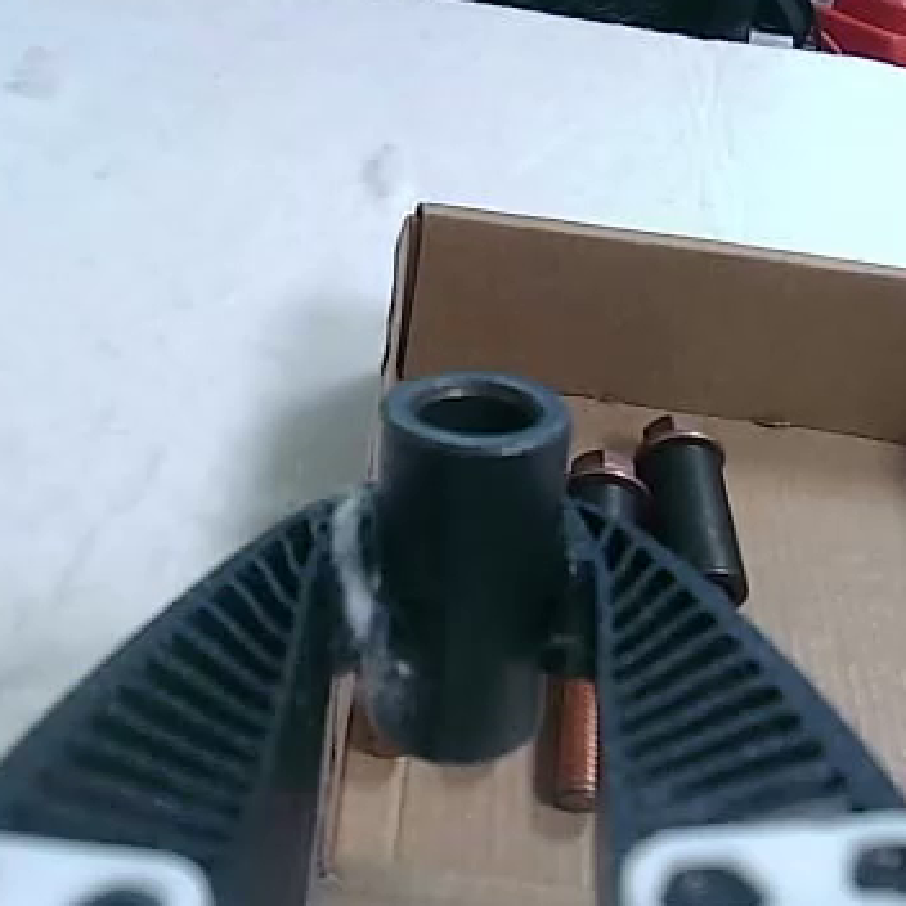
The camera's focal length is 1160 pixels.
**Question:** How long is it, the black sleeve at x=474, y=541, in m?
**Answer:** Around 0.041 m, longest side.

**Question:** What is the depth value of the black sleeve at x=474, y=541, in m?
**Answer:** Roughly 0.114 m.

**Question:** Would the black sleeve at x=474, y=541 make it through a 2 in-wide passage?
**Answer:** yep

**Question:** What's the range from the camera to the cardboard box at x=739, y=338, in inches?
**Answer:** The camera is 11.0 in from the cardboard box at x=739, y=338.

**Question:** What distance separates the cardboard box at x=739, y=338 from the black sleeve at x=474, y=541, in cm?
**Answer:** Looks like 17.8 cm.

